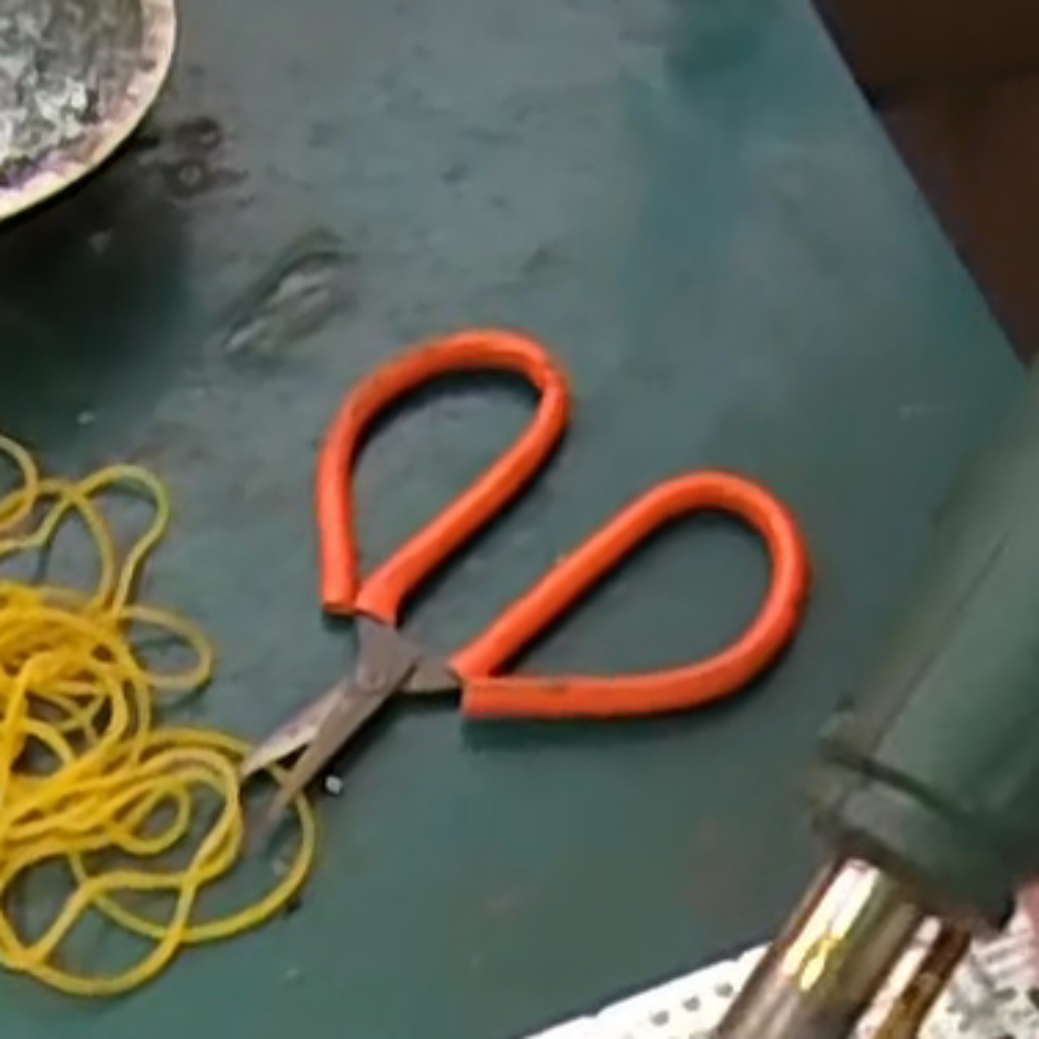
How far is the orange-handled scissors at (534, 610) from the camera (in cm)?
34.5
